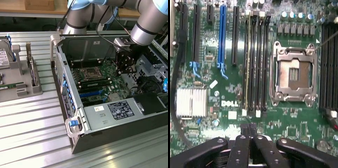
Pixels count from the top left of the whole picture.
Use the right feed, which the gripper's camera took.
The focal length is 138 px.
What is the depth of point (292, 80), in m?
0.218
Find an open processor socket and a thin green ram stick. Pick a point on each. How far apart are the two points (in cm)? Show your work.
Open processor socket: at (294, 73), depth ~ 21.9 cm
Thin green ram stick: at (246, 67), depth ~ 21.7 cm
Difference across the image ~ 7.6 cm
Depth difference = 21.9 - 21.7 = 0.2 cm
Total distance = sqrt(difference across the image**2 + depth difference**2) = sqrt(7.6**2 + 0.2**2) = 7.6 cm
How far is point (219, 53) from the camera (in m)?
0.210
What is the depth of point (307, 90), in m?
0.217
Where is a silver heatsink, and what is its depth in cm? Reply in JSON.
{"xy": [191, 102], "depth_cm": 21.1}
